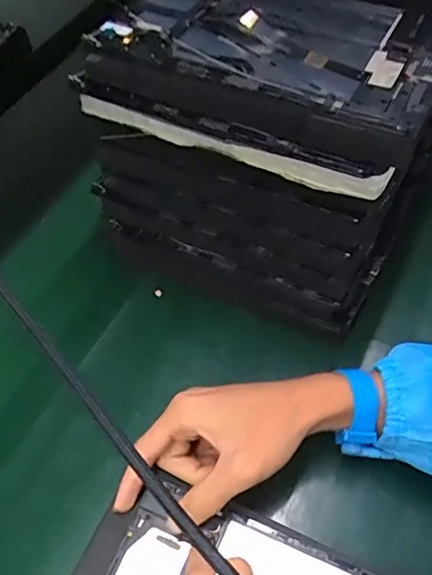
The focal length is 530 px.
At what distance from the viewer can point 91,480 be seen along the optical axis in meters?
0.433

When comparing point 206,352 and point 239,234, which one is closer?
point 239,234

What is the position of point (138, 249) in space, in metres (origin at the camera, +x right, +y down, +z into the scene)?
(-0.076, -0.037, 0.522)

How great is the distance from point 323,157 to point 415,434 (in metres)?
0.203

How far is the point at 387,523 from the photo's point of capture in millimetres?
390

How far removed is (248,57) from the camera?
0.382 m

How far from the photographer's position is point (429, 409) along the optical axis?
1.214 ft

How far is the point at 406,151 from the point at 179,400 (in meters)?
0.223

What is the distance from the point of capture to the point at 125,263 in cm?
53.7

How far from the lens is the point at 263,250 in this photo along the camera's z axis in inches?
17.89

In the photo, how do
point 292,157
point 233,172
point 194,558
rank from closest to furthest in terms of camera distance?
point 194,558, point 292,157, point 233,172

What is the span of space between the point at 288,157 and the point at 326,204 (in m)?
0.053

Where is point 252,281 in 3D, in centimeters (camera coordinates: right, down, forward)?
(3.2, -0.5, 48.2)

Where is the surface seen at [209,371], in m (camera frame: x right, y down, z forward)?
(-0.006, 0.079, 0.495)

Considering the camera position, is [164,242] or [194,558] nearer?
[194,558]

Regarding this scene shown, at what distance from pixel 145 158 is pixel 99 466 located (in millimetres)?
264

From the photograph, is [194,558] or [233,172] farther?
[233,172]

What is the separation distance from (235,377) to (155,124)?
0.235m

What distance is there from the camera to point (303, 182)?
0.380m

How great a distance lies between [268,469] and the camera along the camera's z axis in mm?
355

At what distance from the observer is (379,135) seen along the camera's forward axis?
33.5 centimetres

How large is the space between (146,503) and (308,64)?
33.4cm

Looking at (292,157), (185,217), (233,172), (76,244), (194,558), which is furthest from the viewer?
(76,244)
